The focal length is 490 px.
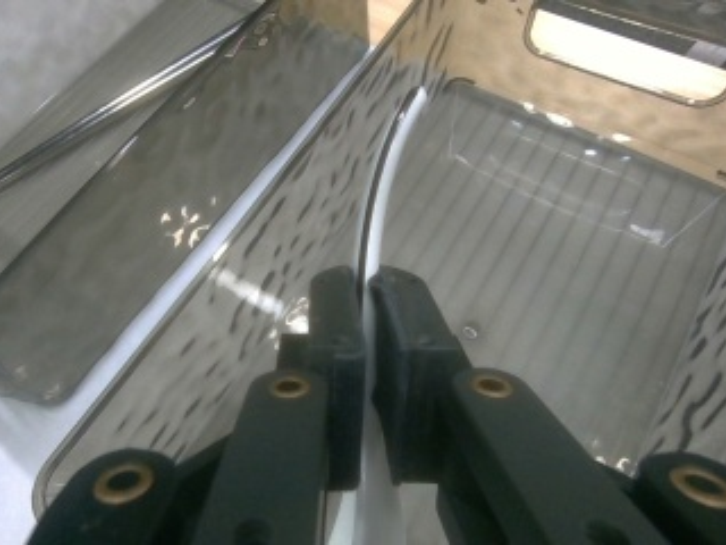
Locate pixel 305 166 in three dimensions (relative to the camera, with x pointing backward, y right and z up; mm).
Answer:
(-175, -21, 38)

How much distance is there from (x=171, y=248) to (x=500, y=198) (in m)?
0.157

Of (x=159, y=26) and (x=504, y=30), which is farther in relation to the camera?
(x=159, y=26)

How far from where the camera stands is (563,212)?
238 millimetres

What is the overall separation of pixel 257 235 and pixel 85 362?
0.109m

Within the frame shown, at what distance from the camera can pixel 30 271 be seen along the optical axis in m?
0.158

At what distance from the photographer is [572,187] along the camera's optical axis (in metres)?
0.244

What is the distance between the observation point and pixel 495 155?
252mm

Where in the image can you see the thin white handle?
[384, 180]

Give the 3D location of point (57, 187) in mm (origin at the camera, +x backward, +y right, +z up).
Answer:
(-257, -168, 47)

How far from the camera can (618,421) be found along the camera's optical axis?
19.9 centimetres

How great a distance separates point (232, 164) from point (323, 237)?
0.183ft

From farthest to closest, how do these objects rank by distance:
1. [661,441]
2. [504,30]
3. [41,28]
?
[41,28], [504,30], [661,441]

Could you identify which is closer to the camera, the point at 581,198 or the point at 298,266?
the point at 298,266

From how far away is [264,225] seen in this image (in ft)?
0.556

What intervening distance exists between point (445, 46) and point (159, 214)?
0.521ft

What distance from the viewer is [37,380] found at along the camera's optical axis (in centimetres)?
18.6

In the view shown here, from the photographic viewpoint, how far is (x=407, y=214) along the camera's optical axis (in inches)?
9.44
